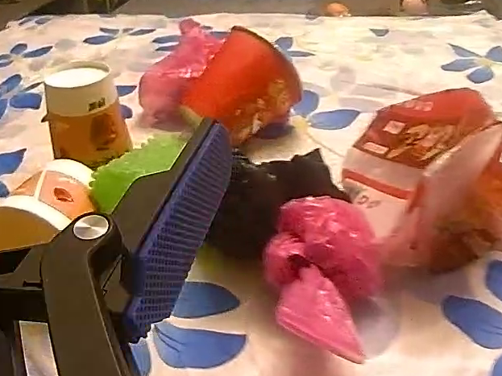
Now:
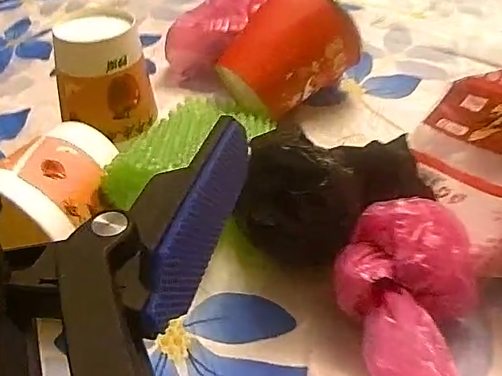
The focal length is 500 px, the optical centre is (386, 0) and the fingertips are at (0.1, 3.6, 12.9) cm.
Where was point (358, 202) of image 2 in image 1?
[281, 202]
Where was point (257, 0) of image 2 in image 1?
[213, 50]
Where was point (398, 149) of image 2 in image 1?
[312, 160]
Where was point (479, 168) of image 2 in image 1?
[393, 179]
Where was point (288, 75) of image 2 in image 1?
[237, 111]
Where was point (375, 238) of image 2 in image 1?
[293, 227]
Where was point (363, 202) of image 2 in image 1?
[284, 201]
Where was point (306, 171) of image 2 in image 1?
[236, 176]
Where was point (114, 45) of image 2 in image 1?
[94, 90]
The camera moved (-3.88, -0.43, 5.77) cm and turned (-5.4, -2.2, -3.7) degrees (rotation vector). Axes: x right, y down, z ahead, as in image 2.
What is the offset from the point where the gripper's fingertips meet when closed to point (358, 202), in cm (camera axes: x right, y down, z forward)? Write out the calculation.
In image 1: (281, 202)
Lens distortion: too large to triangulate
Depth by eye: about 18.8 cm
Right of the camera: about -1.1 cm
Down from the camera: about 8.1 cm
From the fingertips = (right, down, depth) - fingertips = (-1.1, 8.1, 18.8) - (0.1, 3.6, 12.9) = (-1.2, 4.5, 5.9) cm
Is that point where the fingertips would close? no
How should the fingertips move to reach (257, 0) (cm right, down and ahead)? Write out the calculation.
In image 1: (213, 50)
Lens distortion: too large to triangulate
Depth by eye: about 36.9 cm
Right of the camera: about -9.8 cm
Down from the camera: about 0.0 cm
From the fingertips = (right, down, depth) - fingertips = (-9.8, 0.0, 36.9) - (0.1, 3.6, 12.9) = (-9.9, -3.6, 24.0) cm
Is that point where the fingertips would close? no
